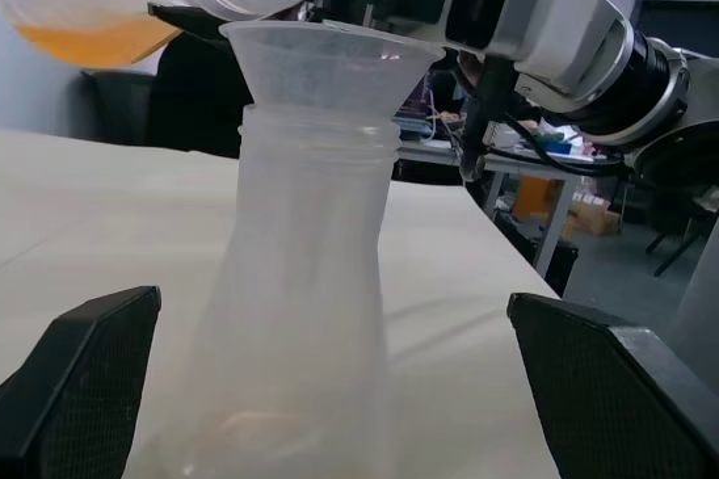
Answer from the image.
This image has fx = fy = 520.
With the gripper opened to 8 mm, will the funnel at (x=353, y=70) fit between the fingers? Yes or no? -> no
What's the spatial distance between the frosted conical plastic bottle at (x=327, y=103) and the funnel at (x=353, y=70)? -> Approximately 10 mm.
Compute the real length of the funnel at (x=353, y=70). -> About 46 mm.
